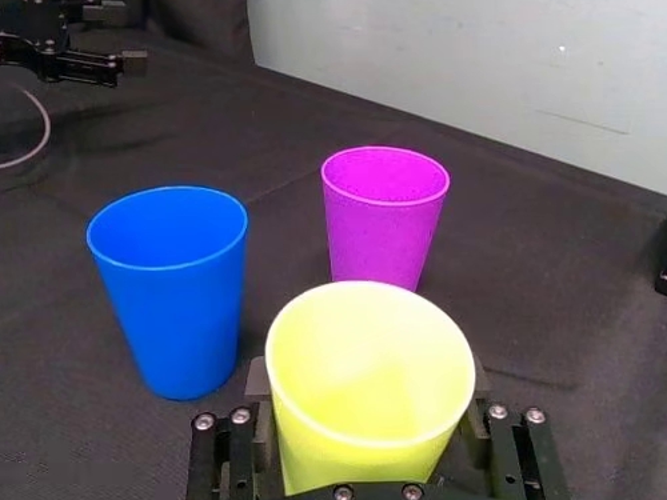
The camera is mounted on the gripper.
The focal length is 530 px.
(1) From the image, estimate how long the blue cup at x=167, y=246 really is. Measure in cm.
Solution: 9.4 cm
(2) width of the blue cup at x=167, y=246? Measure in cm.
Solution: 5.4 cm
